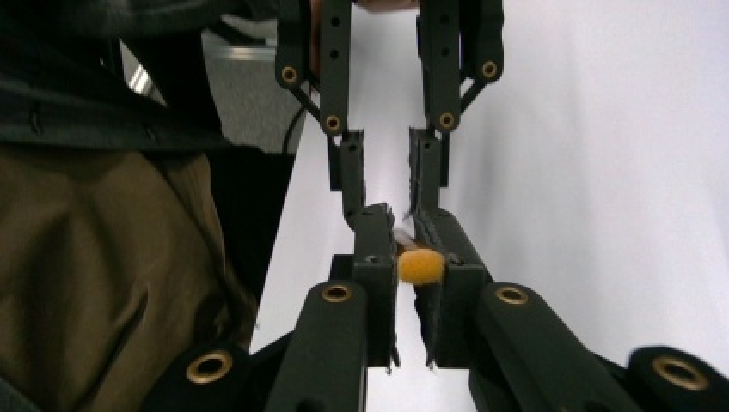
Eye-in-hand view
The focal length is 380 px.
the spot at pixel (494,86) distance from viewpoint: 11 inches
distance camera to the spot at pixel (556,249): 9 inches
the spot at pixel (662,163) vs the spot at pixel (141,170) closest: the spot at pixel (662,163)
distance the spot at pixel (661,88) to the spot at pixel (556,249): 6 inches
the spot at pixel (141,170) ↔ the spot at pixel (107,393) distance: 7 inches
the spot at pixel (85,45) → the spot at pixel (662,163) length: 18 inches
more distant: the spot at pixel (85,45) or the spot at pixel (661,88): the spot at pixel (85,45)
